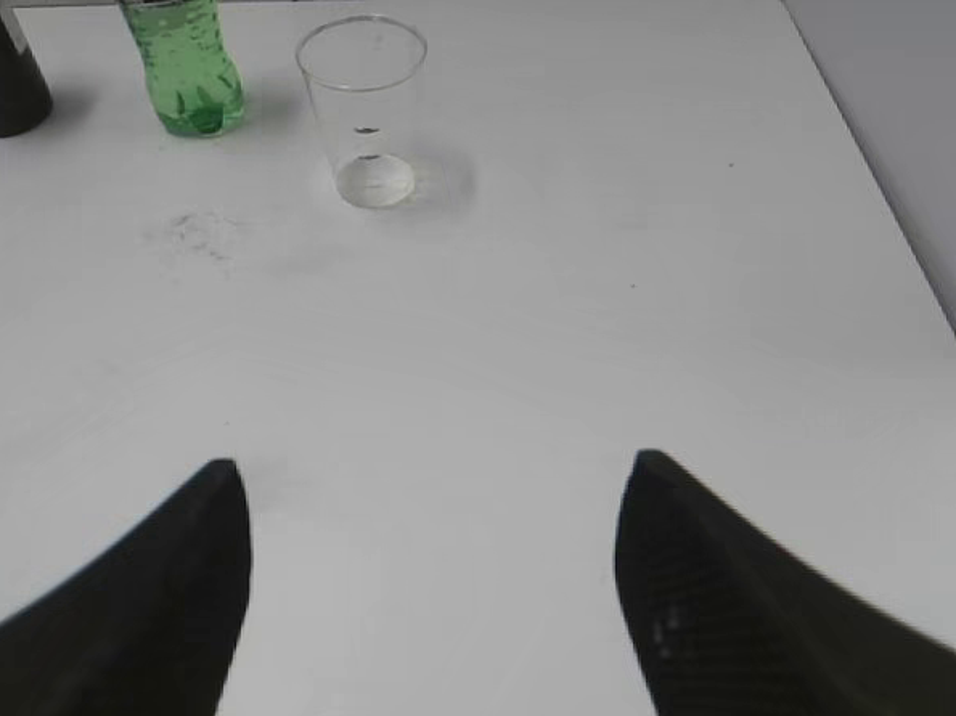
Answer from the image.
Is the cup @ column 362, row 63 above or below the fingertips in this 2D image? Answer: above
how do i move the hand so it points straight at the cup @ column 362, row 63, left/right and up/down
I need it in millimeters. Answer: left by 38 millimeters / up by 36 millimeters
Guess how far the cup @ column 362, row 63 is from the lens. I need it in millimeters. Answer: 480 millimeters
